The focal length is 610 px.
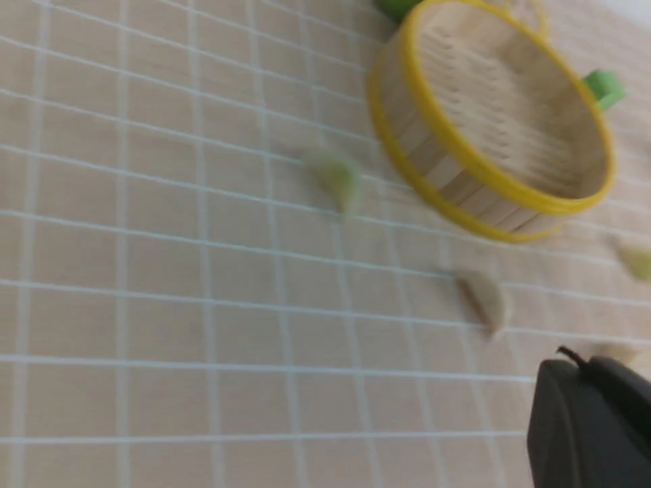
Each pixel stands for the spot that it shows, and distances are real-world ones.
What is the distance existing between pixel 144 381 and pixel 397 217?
0.25 meters

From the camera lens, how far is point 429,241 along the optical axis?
51.4 cm

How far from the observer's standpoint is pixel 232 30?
1.677 ft

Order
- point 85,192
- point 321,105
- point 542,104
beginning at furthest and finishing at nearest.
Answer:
point 542,104
point 321,105
point 85,192

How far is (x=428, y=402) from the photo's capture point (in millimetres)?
434

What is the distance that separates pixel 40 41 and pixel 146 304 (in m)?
0.19

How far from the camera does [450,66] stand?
1.903 feet

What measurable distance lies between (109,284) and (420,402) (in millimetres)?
224

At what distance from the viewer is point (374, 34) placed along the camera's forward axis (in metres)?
0.62

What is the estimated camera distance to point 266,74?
1.668 ft

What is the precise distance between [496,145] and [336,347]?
257 mm

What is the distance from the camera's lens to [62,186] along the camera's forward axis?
0.37 meters

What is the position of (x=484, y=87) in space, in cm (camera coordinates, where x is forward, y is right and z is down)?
(59.1, 15.3, -15.1)

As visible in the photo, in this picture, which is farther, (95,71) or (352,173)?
(352,173)

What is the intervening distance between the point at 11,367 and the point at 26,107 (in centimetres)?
16.3

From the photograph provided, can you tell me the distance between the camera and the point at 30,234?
349mm

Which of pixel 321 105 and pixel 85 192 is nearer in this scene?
pixel 85 192

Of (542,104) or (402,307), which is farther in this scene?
(542,104)

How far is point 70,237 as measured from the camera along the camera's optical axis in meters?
0.36

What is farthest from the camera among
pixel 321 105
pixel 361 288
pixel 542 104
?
pixel 542 104

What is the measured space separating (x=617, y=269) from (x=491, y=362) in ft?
0.80

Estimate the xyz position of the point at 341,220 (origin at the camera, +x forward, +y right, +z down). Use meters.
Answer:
(0.475, 0.012, -0.018)

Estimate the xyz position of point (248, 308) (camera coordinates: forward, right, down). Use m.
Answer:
(0.397, -0.050, 0.042)
